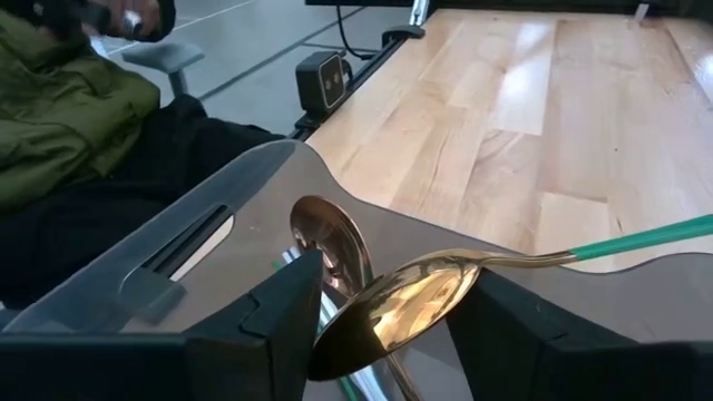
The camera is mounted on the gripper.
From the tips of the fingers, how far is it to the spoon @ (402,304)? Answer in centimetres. 2.2 centimetres
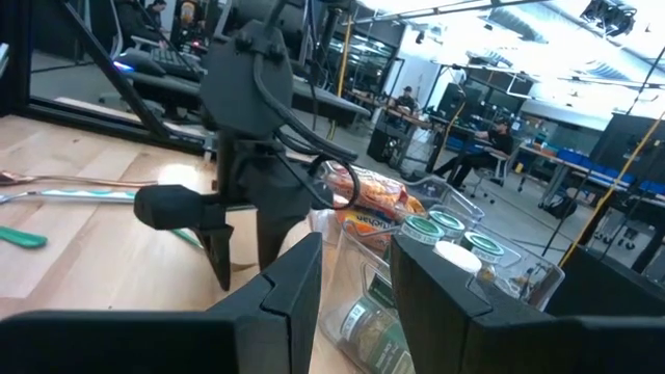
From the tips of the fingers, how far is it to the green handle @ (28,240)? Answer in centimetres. 31.6 centimetres
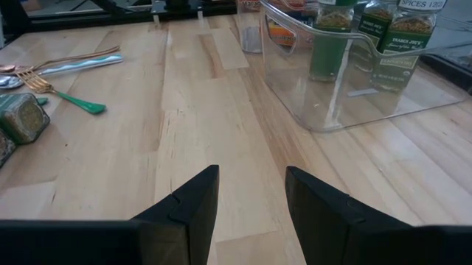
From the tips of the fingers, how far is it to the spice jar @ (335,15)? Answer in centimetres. 21.1 centimetres
